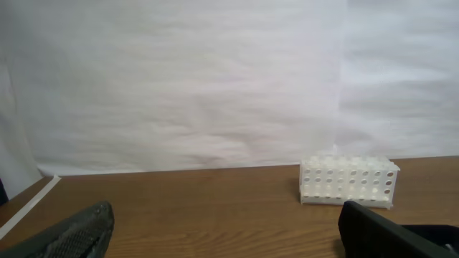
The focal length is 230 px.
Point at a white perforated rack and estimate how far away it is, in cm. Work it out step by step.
Position in the image: (340, 178)
Opposite edges: (300, 177), (394, 183)
Span in the image = sqrt((394 - 300)^2 + (183 - 177)^2) = 94 px
Physical span ≈ 19.0 cm
Distance = focal length * physical span / span in the image = 230 * 19.0 / 94 = 46.5 cm
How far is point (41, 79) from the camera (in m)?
0.64
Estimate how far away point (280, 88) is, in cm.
62.1
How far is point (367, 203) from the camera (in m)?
0.48
